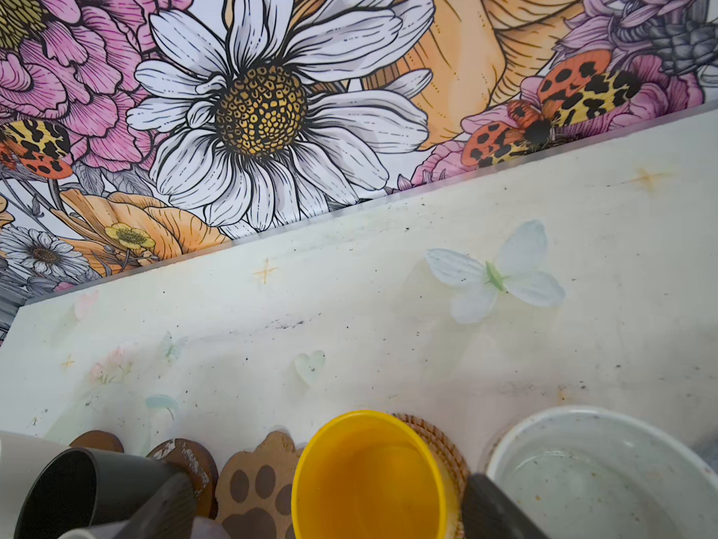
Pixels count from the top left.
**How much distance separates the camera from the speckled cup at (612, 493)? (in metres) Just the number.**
0.212

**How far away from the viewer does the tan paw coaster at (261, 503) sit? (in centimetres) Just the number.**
27.2

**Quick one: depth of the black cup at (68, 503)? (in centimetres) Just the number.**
24.4

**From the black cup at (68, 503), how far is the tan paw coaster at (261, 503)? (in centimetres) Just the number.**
15.5

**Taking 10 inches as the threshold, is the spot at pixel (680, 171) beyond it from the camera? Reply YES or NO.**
YES

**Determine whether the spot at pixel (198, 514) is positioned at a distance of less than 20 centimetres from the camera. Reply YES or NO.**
NO

